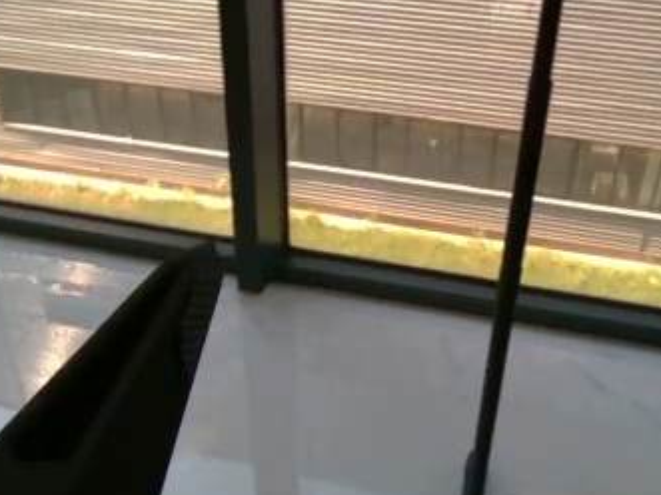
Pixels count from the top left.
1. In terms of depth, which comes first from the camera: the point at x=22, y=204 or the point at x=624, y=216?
point at x=624, y=216
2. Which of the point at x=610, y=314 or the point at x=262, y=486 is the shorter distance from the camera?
point at x=262, y=486
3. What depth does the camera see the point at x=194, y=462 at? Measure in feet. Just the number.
3.4
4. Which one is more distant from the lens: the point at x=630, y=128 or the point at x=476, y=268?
point at x=476, y=268
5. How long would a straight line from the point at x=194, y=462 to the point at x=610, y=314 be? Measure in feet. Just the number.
2.9
